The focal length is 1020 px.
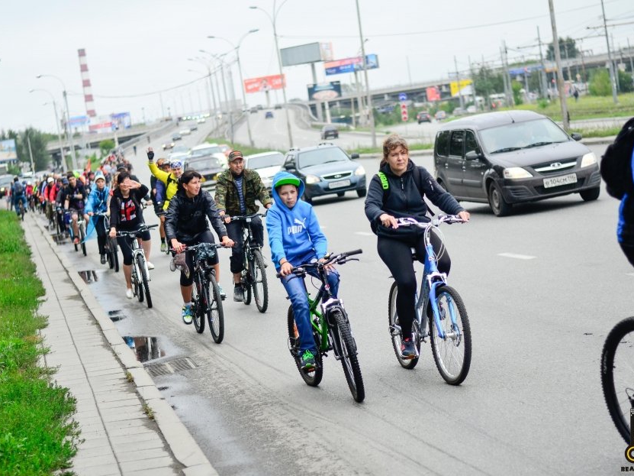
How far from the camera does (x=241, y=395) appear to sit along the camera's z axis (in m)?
8.04

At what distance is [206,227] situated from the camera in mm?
11455

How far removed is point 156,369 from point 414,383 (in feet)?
9.99

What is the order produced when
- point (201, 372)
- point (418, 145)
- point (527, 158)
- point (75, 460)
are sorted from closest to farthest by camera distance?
point (75, 460) → point (201, 372) → point (527, 158) → point (418, 145)

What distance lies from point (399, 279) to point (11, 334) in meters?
5.70

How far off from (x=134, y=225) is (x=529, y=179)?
7157 millimetres

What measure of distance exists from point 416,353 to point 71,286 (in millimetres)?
10136

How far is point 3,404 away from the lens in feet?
25.7

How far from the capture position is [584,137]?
34794 millimetres

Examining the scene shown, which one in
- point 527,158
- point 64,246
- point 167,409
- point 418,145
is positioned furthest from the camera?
point 418,145

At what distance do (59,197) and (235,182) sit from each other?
14.7 meters

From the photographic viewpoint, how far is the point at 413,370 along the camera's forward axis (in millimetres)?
8019

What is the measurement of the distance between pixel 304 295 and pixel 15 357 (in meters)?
3.76

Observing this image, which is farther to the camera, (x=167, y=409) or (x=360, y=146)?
(x=360, y=146)

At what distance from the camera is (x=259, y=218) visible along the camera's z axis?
12653 mm

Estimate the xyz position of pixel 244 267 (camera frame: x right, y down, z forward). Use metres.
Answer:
(-0.90, 0.37, 12.75)

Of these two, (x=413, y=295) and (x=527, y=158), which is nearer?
(x=413, y=295)

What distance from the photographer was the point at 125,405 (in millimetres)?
7669

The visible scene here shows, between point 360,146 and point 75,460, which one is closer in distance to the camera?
point 75,460

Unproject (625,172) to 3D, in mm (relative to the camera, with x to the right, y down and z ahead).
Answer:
(1418, -301, 4698)

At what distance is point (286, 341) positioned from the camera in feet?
33.2

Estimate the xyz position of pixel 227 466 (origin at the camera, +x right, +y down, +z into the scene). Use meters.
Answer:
(-0.53, 1.36, 6.08)

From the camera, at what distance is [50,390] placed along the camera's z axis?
8.14 metres
